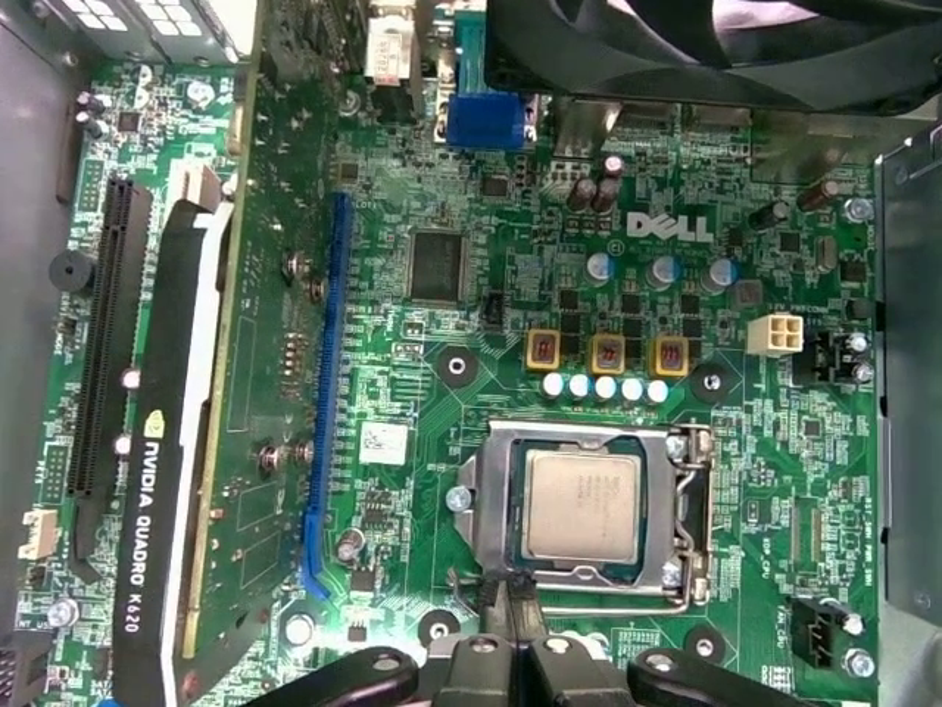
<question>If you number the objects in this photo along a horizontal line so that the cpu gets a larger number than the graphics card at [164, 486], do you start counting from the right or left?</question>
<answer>left</answer>
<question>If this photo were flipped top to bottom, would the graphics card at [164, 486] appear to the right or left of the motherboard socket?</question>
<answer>left</answer>
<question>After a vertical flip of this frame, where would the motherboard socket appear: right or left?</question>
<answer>right</answer>
